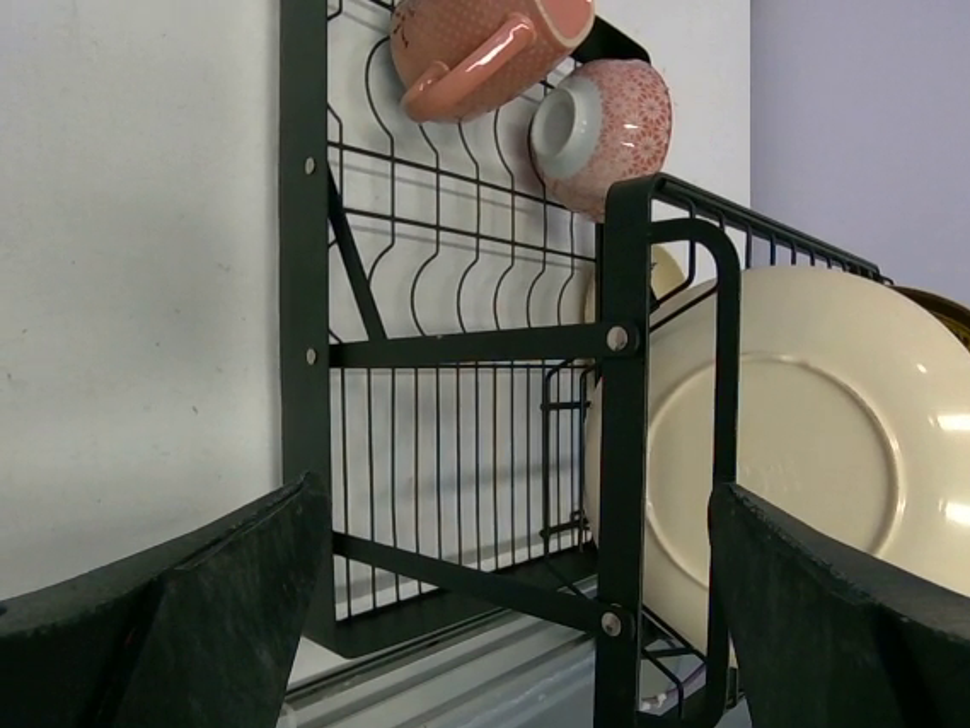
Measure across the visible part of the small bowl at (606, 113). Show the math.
Actual size: about 10.6 cm
Edges: (543, 181), (664, 81)
Apparent size = sqrt((664 - 543)^2 + (181 - 81)^2) = 157 px
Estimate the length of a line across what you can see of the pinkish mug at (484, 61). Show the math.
Actual size: about 10.2 cm
Edges: (392, 61), (560, 61)
Apparent size = 560 - 392 = 168 px
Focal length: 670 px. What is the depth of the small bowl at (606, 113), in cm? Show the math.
Distance = focal length * actual size / apparent size = 670 * 10.6 / 157 = 45.2 cm
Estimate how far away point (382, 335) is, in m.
0.311
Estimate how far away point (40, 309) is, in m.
0.295
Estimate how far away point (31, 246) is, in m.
0.292
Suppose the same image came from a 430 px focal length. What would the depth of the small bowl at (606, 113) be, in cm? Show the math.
Distance = focal length * actual size / apparent size = 430 * 10.6 / 157 = 29.0 cm
